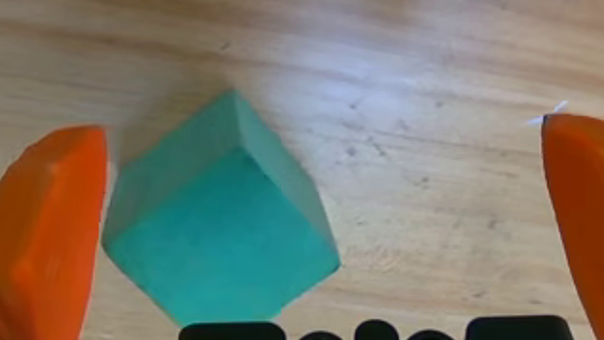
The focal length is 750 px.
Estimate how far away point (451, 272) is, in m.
0.228
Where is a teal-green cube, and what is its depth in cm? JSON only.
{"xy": [215, 225], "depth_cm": 16.8}
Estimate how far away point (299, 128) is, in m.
0.207
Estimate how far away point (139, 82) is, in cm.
19.8
